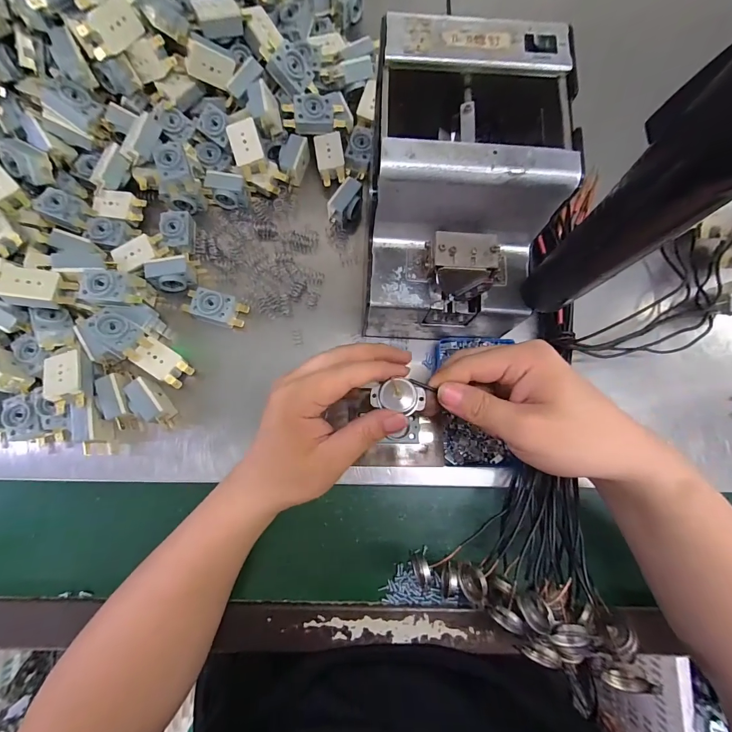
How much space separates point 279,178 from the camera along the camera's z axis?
357 mm

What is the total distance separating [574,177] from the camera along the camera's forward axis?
0.218 m

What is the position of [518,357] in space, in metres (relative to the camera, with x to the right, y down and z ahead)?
(0.093, -0.005, 0.222)

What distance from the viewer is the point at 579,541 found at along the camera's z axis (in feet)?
0.928

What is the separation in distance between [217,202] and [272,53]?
0.461 feet

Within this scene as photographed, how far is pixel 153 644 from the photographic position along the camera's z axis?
0.747 feet

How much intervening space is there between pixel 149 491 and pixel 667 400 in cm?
64.5

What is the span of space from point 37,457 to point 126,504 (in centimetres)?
23.9

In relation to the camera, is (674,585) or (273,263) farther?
(273,263)

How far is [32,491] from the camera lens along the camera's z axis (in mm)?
453

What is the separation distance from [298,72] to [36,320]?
32.3 cm

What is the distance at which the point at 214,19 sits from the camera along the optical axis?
32.5 centimetres

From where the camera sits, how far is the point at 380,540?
320mm

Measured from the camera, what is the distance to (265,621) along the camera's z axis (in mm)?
300

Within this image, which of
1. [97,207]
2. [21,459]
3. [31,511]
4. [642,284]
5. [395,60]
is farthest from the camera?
[31,511]

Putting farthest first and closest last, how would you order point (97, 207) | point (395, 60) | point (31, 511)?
point (31, 511) → point (97, 207) → point (395, 60)

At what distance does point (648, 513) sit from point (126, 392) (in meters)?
0.387

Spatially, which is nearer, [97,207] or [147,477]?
[147,477]

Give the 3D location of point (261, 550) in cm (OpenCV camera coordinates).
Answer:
(-9.4, 16.6, 31.4)

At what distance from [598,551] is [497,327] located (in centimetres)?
21.6

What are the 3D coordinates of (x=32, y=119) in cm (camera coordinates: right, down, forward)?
(-29.8, -22.0, 31.9)

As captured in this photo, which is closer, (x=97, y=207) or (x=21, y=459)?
(x=21, y=459)

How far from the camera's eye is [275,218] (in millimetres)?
375
